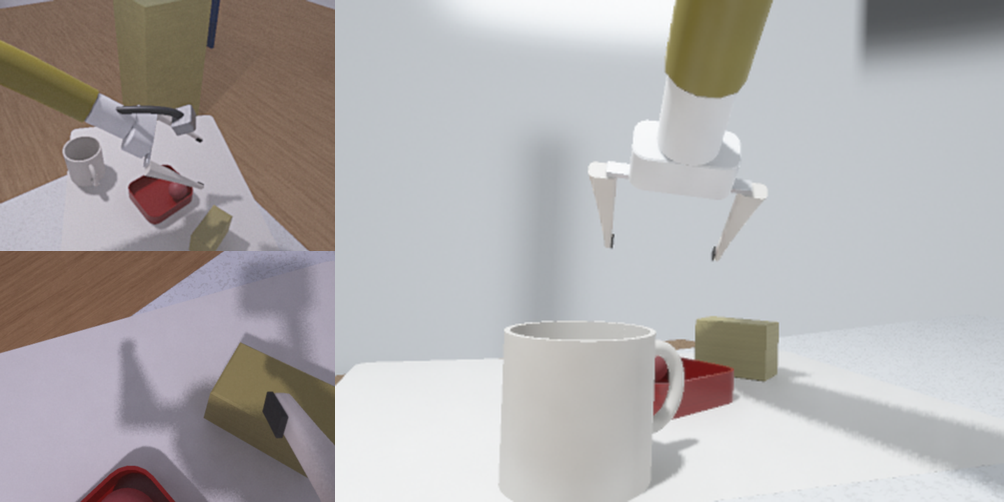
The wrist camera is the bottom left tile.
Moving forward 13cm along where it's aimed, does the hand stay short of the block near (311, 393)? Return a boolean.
false
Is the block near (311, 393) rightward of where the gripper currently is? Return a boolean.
true
